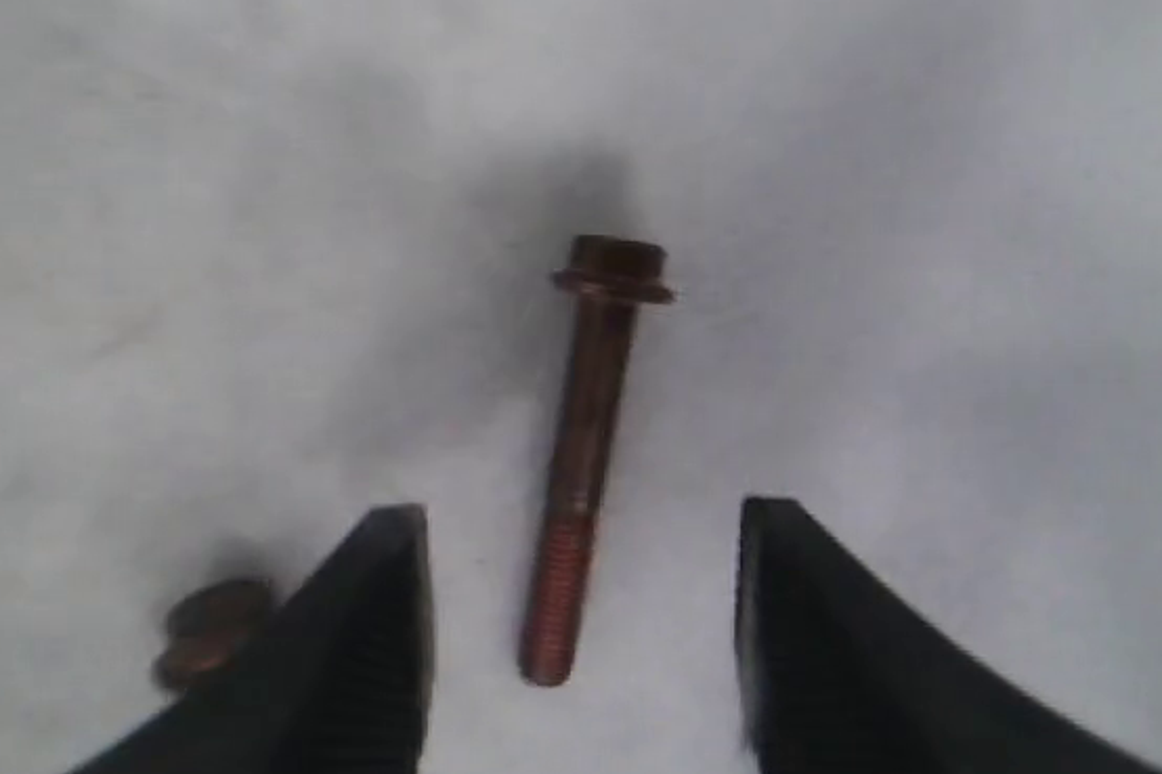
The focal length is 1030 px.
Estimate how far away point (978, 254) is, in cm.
19.8
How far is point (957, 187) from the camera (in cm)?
19.7
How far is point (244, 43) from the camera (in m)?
0.159
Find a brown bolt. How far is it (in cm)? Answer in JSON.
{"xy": [615, 273], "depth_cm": 16.3}
